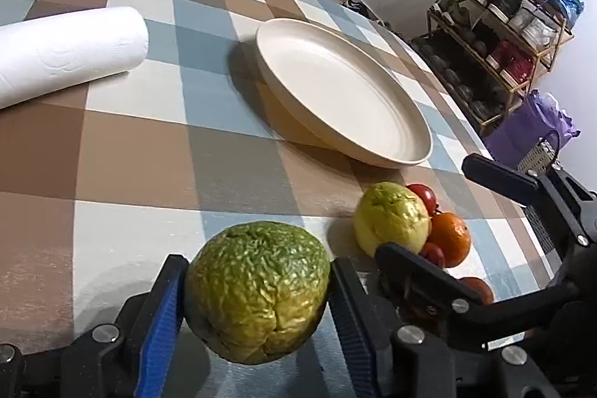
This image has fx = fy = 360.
Is the 2cm finger gap too small to fit the rough green fruit near (256, 282)? Return JSON.
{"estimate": true}
Looking at this image, is the white paper towel roll placed to the right or the left of the rough green fruit near (256, 282)? Return JSON.
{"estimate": "left"}
Horizontal position check: is the shoe rack near (484, 120) right or left of the rough green fruit near (256, 282) in the image? Return JSON.
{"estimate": "right"}
From where the camera sits, is the shoe rack near (484, 120) farther or closer than the white paper towel roll? Return JSON.
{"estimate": "farther"}
Relative to the shoe rack near (484, 120), is the rough green fruit near (256, 282) closer to or farther from the camera? Return JSON.
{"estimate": "closer"}
